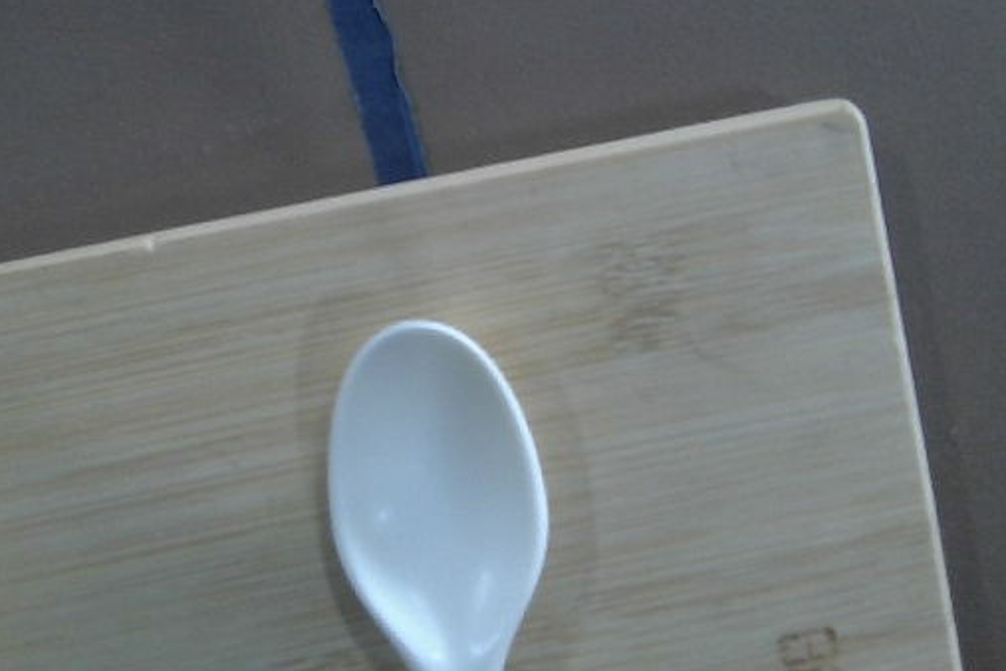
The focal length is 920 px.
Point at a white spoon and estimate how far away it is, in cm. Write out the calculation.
Location: (441, 505)
Opposite edges: (333, 534), (548, 516)
Apparent span = √((548 − 333)² + (534 − 516)²) = 216 px
Physical span ≈ 3.4 cm
Distance from the camera = focal length × physical span / apparent span = 920 × 3.4 / 216 = 14.5 cm
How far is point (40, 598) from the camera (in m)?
0.150
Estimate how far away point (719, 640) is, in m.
0.152
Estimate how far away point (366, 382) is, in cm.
14.7
